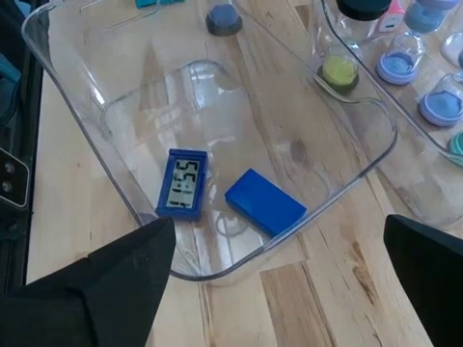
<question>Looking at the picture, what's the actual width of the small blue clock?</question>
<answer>~3.5 cm</answer>
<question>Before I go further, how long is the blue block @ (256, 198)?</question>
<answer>~5.9 cm</answer>
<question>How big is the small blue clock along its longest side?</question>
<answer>~6.2 cm</answer>
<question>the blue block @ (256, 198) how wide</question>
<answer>~3.6 cm</answer>
